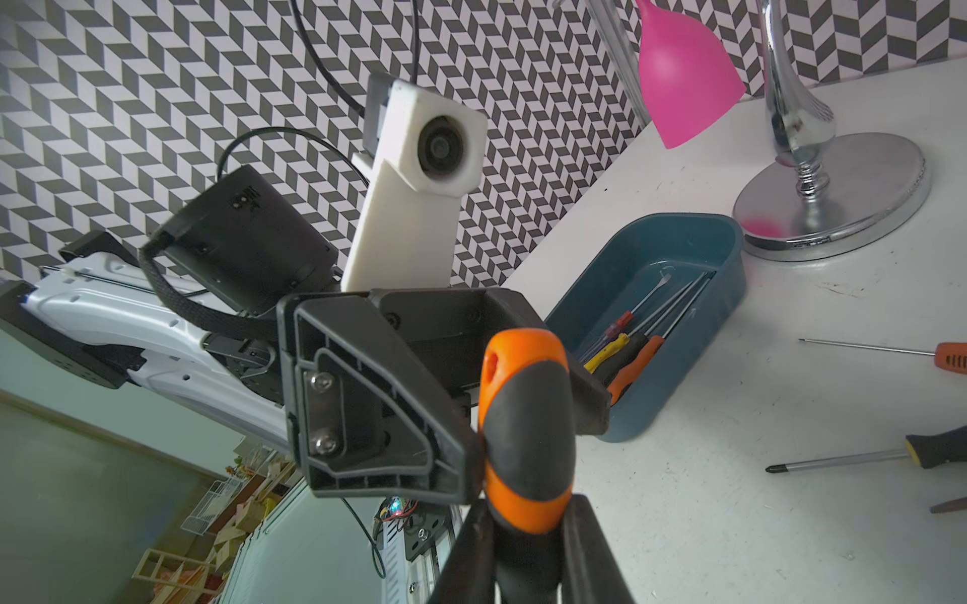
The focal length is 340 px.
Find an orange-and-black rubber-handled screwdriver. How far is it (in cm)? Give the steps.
Location: (525, 413)
Edges: (484, 468), (574, 464)
Size in the image = sqrt((574 - 484)^2 + (468 - 464)^2) = 90 px
Real size: about 2.0 cm
Distance = focal length * real size / size in the image = 340 * 2.0 / 90 = 7.6 cm
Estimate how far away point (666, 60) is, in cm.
30.8
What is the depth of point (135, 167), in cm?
45.5
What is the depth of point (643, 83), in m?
0.334
